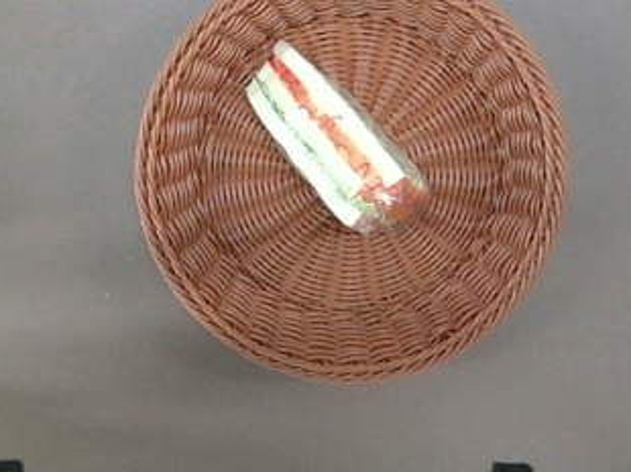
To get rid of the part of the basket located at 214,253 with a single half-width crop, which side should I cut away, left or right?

left

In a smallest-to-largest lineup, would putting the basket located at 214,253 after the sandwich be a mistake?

no

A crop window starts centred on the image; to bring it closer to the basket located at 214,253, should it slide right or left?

left

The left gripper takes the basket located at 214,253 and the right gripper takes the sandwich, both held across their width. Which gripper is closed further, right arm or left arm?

right arm

